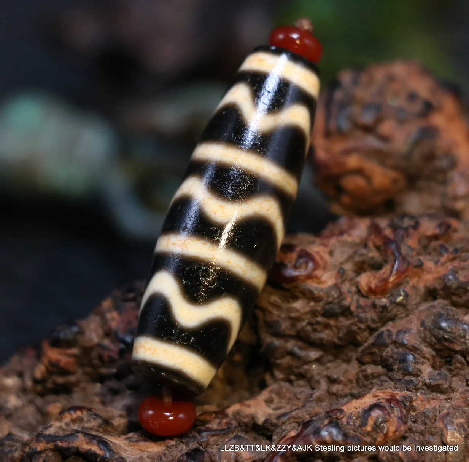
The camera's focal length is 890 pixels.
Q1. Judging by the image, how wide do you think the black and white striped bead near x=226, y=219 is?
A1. Maybe 0.5 inches.

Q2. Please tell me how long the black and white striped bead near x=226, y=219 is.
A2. 1.6 inches, roughly.

